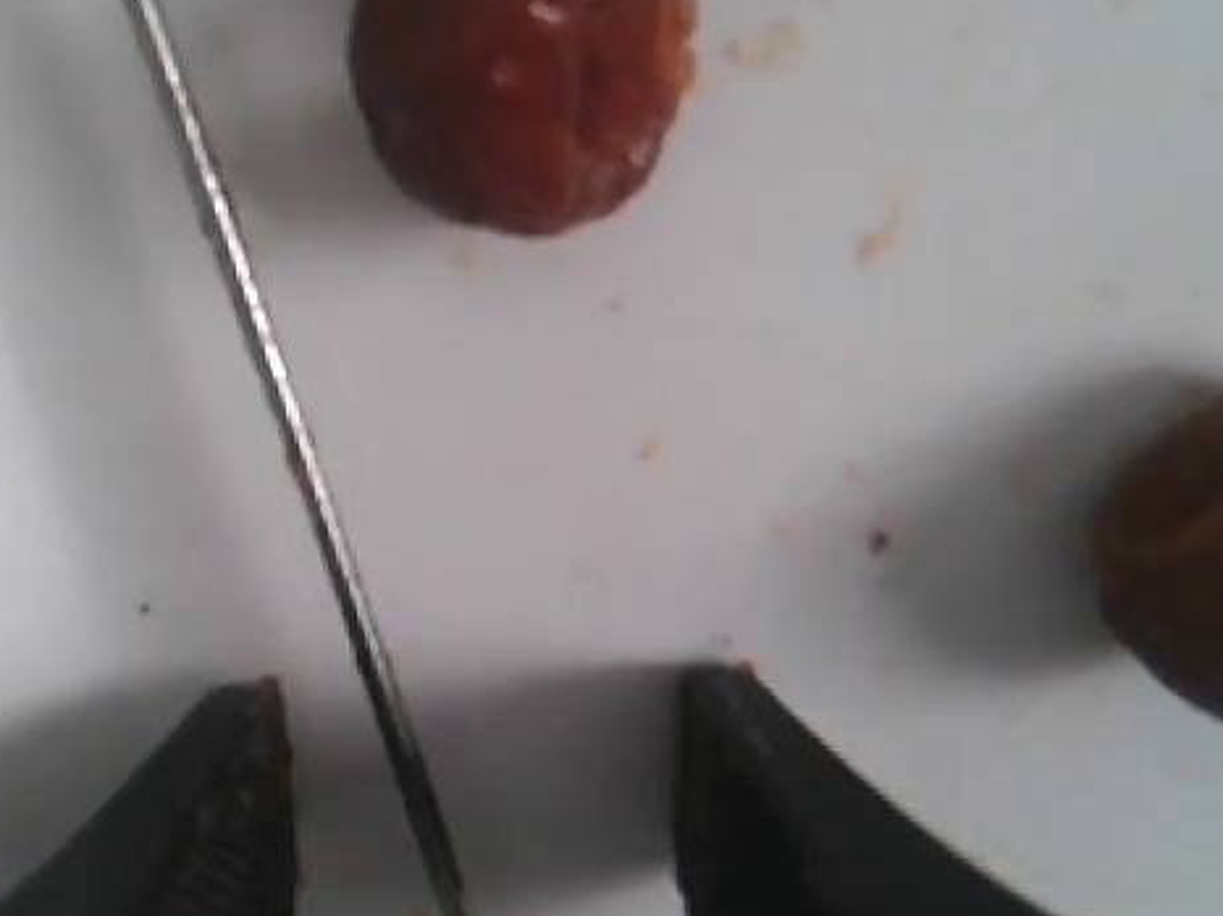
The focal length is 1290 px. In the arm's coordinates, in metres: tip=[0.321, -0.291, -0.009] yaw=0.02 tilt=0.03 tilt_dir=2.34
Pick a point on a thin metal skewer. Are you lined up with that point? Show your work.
Thin metal skewer: at (221, 229)
Where the gripper would land: (477, 748)
Error right in the image ~ -0.022 m
Error up in the image ~ 0.048 m
Image right, in the arm's axes = (cos(yaw), sin(yaw)) = (cos(0.02), sin(0.02)) = (1.000, 0.020)
Image up, in the arm's axes = (-sin(yaw), cos(yaw)) = (-0.020, 1.000)
Move = error right * image right + error up * image up = -0.022 * (1.000, 0.020) + 0.048 * (-0.020, 1.000) = (-0.023, 0.048) m
New position = tip + move = (0.321, -0.291) + (-0.023, 0.048) = (0.298, -0.243) m
Distance to move = sqrt((-0.023)**2 + 0.048**2) = 0.053 m
Lined up (within 0.02 m)? 0.053 >= 0.02, so no
